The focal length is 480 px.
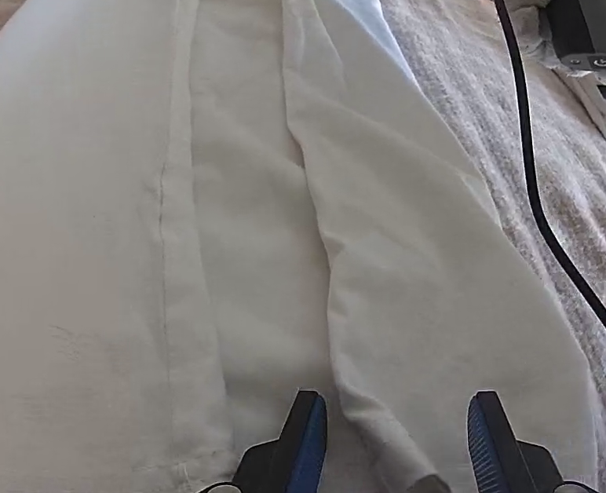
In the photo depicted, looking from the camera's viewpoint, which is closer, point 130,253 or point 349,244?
point 130,253

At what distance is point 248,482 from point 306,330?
2.41 inches

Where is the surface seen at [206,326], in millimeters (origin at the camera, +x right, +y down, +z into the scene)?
(-26, 21, 127)

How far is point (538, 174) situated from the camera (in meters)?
0.257

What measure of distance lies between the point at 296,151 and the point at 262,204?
3.3 centimetres

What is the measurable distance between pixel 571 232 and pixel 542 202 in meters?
0.024

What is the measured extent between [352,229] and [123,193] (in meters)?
0.077

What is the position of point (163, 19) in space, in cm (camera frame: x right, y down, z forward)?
(-7.7, -11.7, 22.5)

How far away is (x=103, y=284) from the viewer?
0.125 m

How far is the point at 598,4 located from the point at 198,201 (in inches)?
7.18

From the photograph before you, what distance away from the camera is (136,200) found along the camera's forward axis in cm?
14.7

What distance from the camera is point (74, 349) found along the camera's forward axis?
0.363ft

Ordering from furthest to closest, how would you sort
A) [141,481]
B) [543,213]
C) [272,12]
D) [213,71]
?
[272,12] → [543,213] → [213,71] → [141,481]

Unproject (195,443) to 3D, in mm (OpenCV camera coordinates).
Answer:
(-27, 46, 107)

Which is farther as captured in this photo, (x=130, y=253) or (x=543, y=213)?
(x=543, y=213)

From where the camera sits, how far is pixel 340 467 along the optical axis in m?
0.114

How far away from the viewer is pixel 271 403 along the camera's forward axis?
12.0 cm

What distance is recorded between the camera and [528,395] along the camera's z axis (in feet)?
0.455

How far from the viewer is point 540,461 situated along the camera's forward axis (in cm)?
7.7

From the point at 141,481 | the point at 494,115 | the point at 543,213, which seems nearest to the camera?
the point at 141,481

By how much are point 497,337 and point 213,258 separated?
96mm

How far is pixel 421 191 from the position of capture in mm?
180
